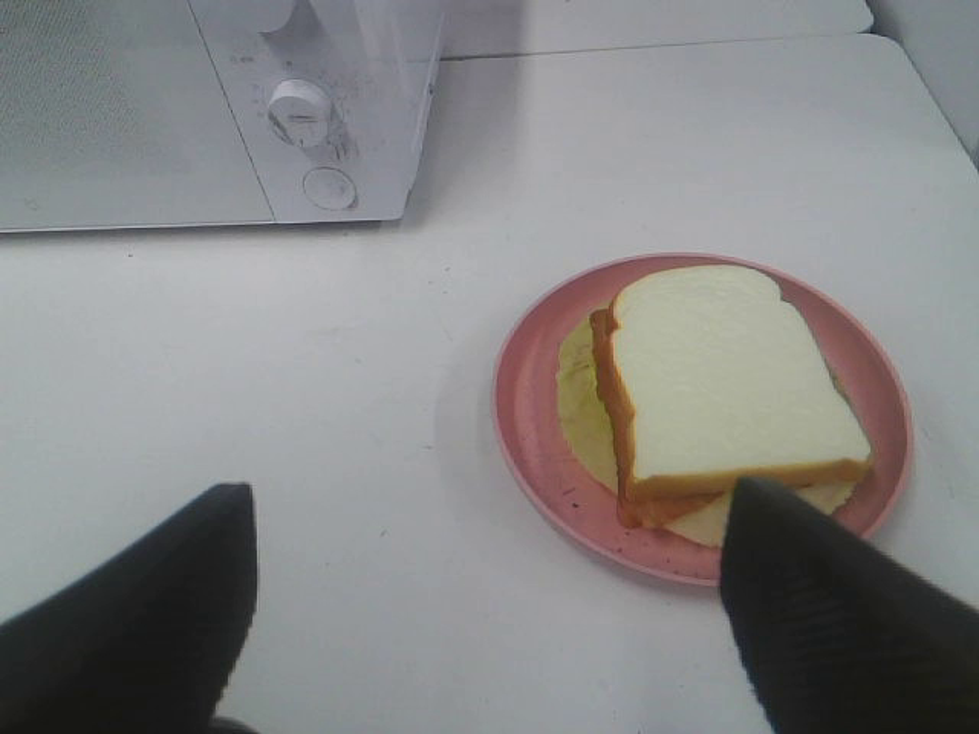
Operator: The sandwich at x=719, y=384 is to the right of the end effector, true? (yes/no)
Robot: yes
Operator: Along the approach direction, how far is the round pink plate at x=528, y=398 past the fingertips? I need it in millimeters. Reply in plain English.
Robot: Measured along the approach axis, the fingertips are short of the round pink plate at x=528, y=398 by 283 millimeters.
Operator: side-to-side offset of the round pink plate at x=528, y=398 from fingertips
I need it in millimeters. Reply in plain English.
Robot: The left/right gap between the gripper fingers and the round pink plate at x=528, y=398 measures 28 millimeters right.
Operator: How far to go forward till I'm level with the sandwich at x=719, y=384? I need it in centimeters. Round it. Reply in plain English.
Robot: Looking down the gripper's axis, the fingertips are behind the sandwich at x=719, y=384 by 23 centimeters.
